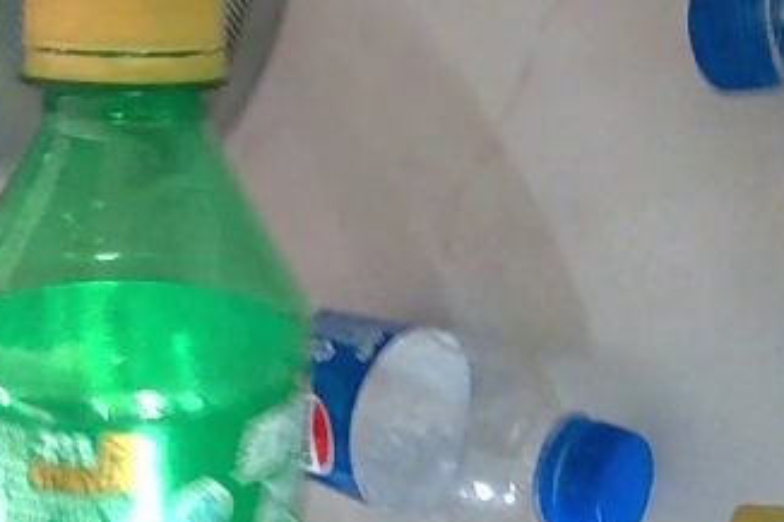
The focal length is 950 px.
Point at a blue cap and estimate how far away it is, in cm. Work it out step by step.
Location: (595, 470)
Opposite edges: (537, 463), (650, 496)
Size in the image = √((650 - 537)² + (496 - 463)²) = 118 px
Real size ≈ 3.2 cm
Distance = focal length · real size / size in the image = 950 · 3.2 / 118 = 25.8 cm
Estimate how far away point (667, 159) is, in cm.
26.6
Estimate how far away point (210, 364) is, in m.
0.13
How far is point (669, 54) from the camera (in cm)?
26.8
